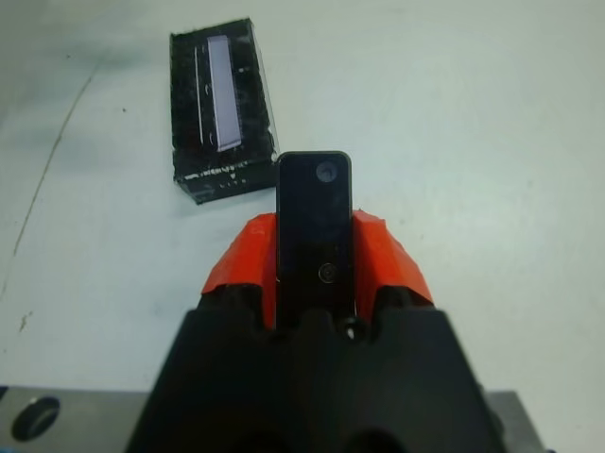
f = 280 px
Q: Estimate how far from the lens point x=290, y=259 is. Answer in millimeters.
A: around 112 mm
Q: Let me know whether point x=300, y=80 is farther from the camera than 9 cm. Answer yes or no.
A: yes
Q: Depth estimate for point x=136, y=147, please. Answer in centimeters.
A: around 18.8 cm
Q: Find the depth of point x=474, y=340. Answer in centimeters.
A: around 12.8 cm
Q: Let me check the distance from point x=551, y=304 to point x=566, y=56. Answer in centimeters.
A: around 16.1 cm
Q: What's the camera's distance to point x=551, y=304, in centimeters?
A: around 12.8 cm
